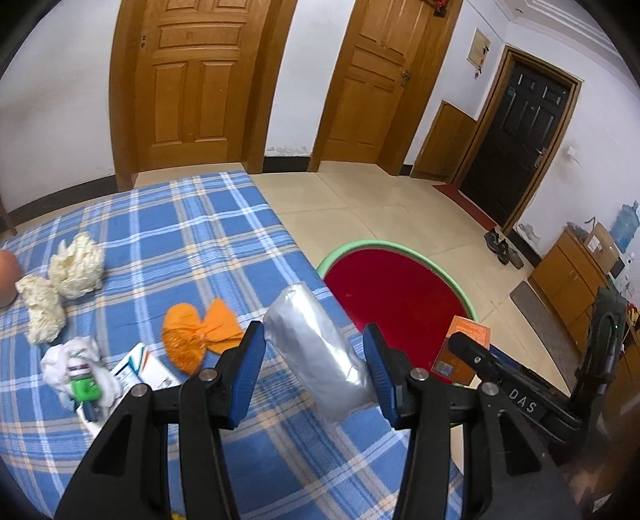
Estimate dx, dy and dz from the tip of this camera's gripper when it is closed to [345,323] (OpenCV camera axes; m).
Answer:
(0.027, 0.021, 0.097)

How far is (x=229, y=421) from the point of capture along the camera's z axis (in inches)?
2.43

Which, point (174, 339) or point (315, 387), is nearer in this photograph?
point (315, 387)

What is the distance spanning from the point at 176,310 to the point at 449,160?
291.5 cm

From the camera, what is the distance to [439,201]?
6.689 ft

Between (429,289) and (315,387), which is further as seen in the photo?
(429,289)

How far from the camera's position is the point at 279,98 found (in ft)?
3.99

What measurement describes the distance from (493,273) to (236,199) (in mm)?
1768

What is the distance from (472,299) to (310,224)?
0.99 meters

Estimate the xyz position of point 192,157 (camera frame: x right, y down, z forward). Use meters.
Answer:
(-0.859, -0.745, 1.423)

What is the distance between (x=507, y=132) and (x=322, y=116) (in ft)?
6.91

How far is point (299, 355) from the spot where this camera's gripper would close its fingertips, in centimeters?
2.8

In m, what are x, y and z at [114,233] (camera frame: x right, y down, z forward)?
(-0.255, -0.039, 0.230)

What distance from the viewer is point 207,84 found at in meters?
1.11

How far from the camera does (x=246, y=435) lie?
0.14 metres

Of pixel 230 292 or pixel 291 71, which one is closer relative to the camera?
pixel 230 292

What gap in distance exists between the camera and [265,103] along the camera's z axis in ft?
3.95

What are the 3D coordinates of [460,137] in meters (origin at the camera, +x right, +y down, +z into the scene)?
(1.545, -1.381, 2.063)

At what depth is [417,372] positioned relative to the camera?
7.6 centimetres

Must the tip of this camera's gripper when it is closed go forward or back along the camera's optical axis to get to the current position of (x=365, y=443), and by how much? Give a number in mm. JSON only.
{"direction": "forward", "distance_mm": 21}

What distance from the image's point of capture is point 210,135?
138.3 cm

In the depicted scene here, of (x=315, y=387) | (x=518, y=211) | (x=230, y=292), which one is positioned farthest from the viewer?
(x=518, y=211)

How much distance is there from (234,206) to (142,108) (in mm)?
1483

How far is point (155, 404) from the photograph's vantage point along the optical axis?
60 mm

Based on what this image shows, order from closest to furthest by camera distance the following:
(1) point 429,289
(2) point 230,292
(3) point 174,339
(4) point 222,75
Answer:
(3) point 174,339 → (2) point 230,292 → (1) point 429,289 → (4) point 222,75

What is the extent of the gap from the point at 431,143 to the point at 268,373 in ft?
8.30

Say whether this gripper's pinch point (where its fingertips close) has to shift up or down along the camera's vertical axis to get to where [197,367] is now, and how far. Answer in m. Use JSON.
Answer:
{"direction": "down", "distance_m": 0.041}
